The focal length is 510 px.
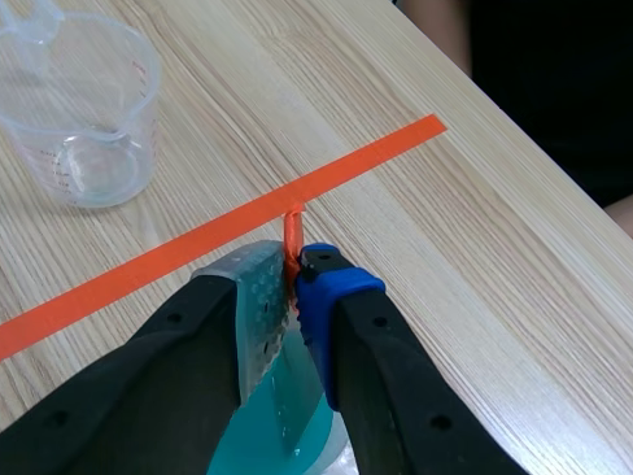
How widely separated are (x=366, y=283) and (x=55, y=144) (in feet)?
0.738

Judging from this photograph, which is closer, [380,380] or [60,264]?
[380,380]

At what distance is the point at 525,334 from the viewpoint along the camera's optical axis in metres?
0.342

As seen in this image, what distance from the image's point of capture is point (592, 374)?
335 mm

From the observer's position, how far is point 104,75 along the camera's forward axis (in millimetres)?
345

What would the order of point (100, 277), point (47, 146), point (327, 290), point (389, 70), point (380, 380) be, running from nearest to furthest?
point (380, 380)
point (327, 290)
point (47, 146)
point (100, 277)
point (389, 70)

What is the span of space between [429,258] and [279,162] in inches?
5.12

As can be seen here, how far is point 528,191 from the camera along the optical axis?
405 millimetres

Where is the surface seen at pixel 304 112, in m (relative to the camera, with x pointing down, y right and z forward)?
(-0.099, -0.009, 0.406)

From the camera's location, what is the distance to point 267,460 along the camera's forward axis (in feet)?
0.862

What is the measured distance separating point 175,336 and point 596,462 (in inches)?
12.79

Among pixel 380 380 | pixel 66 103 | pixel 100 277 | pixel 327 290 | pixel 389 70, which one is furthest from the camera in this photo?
pixel 389 70

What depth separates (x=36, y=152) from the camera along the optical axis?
27.3 centimetres

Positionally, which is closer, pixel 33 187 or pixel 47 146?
pixel 47 146

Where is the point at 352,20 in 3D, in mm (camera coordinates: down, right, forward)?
(-201, 33, 472)

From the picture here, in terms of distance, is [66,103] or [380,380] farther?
[66,103]

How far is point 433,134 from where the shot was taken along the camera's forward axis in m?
0.418

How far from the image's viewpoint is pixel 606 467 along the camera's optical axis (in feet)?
1.001

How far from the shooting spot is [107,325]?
11.78 inches

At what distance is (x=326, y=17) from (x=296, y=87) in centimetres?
9.6

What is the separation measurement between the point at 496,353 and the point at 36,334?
28.2cm

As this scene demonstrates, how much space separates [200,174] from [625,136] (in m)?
0.443

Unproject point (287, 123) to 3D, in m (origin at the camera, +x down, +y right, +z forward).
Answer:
(-0.088, -0.022, 0.398)
